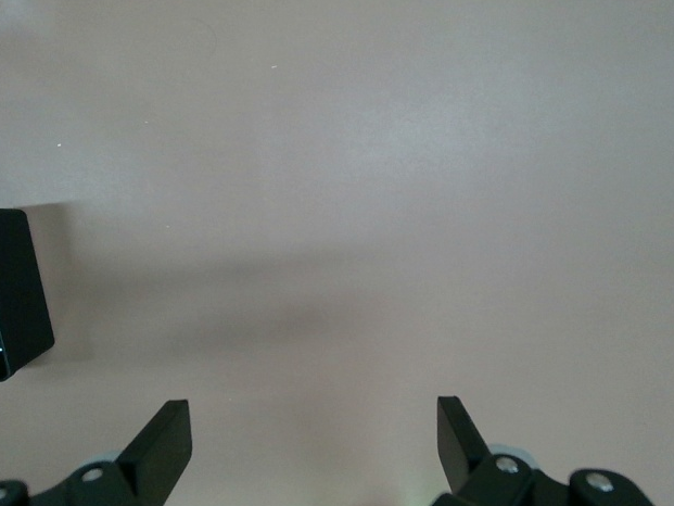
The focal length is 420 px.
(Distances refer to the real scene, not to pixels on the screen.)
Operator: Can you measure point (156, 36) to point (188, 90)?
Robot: 8.4 cm
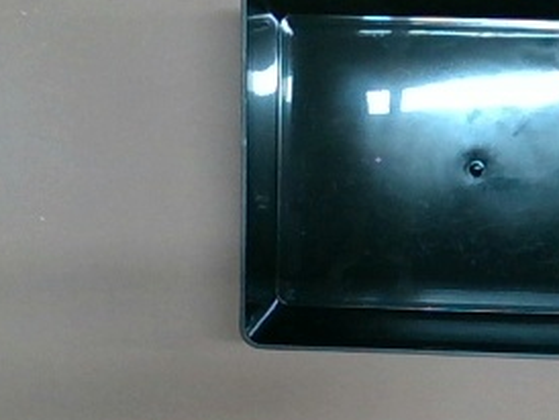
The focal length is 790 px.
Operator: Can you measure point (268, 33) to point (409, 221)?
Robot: 17.1 cm
